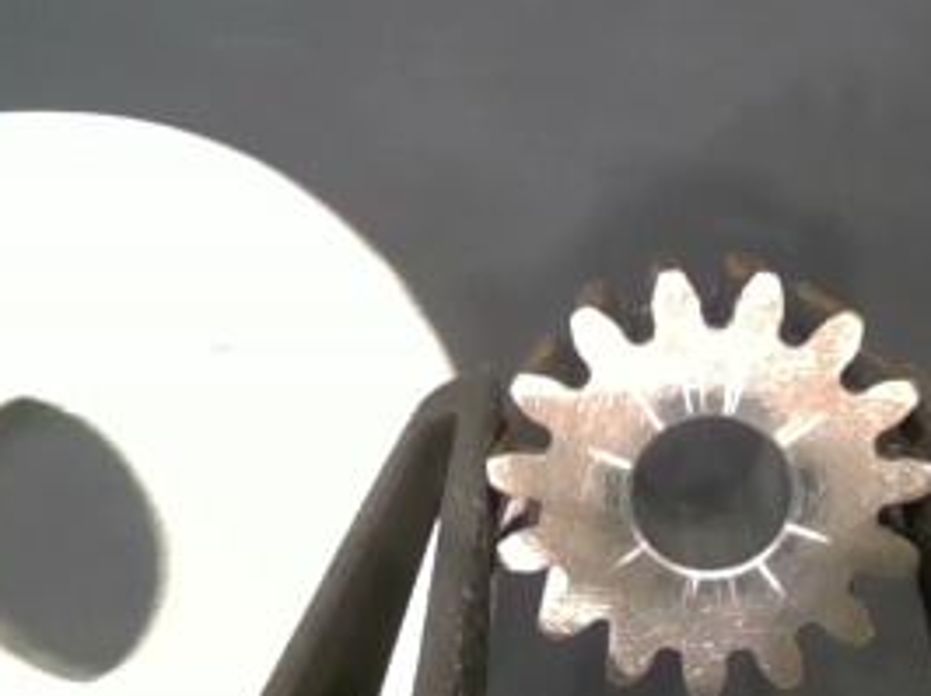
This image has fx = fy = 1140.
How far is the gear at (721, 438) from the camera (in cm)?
10.6
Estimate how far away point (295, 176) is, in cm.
18.3
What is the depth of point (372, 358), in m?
0.178
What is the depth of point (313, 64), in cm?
18.0
